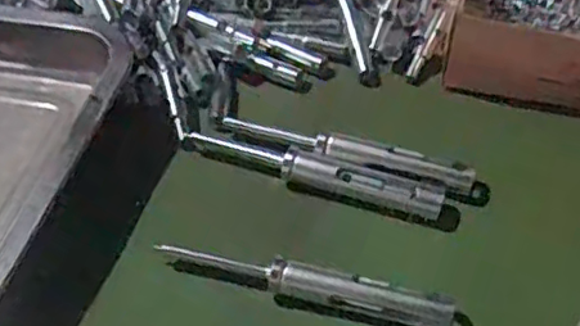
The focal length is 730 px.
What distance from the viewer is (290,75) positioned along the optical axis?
454 millimetres

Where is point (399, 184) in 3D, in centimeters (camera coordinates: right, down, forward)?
(5.7, 1.1, 38.3)

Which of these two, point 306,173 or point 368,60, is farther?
point 368,60

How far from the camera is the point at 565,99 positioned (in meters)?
0.419

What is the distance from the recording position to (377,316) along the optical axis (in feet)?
1.125

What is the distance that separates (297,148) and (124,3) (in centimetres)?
15.0

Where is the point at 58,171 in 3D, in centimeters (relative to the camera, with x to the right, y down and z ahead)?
(-11.2, 0.4, 35.6)

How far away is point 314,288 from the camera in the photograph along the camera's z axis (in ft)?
1.127

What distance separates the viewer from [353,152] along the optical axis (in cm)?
40.0

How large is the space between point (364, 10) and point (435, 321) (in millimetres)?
223

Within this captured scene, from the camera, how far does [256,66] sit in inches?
17.90

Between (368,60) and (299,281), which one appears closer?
(299,281)

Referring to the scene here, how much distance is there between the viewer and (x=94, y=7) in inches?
17.93

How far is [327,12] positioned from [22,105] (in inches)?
7.87

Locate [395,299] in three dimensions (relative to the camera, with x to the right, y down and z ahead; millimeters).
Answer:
(49, 64, 340)

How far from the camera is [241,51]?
45.4 centimetres

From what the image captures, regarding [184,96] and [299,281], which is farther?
[184,96]

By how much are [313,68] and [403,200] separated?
11.8cm

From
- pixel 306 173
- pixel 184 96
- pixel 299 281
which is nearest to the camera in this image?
pixel 299 281

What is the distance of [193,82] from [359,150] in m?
0.114

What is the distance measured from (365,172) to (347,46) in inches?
4.22

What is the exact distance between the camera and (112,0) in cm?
45.2

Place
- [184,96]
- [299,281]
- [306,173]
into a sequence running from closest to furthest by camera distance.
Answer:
[299,281]
[306,173]
[184,96]
